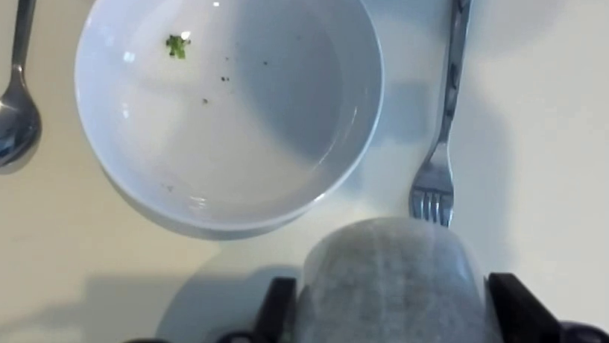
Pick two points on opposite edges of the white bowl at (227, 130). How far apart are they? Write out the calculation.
Actual size ≈ 17.6 cm
Edge pixels: (77, 103), (381, 103)
Size in pixels = 381 - 77 = 304 px
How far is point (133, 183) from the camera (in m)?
0.32
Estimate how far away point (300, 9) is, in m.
0.35
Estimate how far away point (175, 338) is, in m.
0.36
